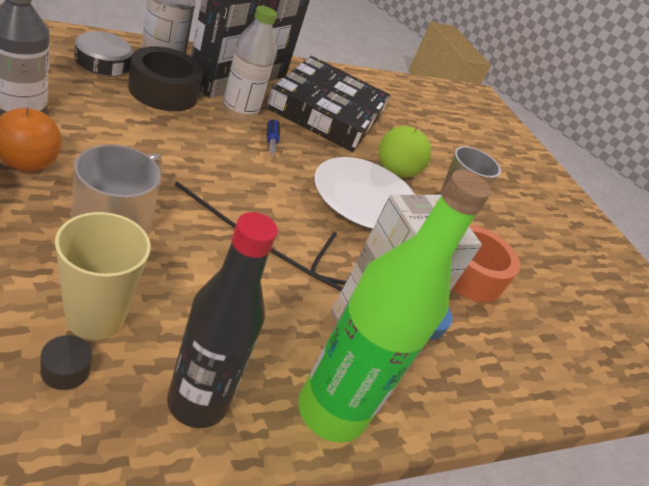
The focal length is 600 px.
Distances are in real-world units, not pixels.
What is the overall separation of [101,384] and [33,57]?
42.7 centimetres

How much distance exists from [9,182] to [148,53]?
328mm

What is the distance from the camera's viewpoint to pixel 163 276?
2.212 feet

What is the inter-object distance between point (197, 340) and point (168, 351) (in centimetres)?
13.9

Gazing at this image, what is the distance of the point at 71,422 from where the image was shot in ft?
1.709

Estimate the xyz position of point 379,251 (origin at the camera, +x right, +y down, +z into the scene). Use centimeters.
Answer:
(5.6, 0.8, 62.3)

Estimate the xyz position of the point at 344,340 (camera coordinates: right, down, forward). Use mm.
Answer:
(17, 85, 521)

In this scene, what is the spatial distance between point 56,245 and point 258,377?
0.236 m

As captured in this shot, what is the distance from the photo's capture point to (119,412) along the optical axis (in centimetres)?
54.2

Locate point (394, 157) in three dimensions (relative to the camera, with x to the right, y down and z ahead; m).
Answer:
(0.108, -0.133, 0.939)

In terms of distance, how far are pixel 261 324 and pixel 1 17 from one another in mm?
515

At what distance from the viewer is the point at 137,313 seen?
626mm

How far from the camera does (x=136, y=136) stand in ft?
2.763

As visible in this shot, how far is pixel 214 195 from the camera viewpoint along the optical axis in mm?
805

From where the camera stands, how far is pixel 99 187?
72.2 centimetres

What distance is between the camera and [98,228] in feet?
1.872

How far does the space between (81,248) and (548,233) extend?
74.5 cm

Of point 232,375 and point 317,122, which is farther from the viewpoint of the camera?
point 317,122

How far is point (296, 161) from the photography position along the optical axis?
926 millimetres
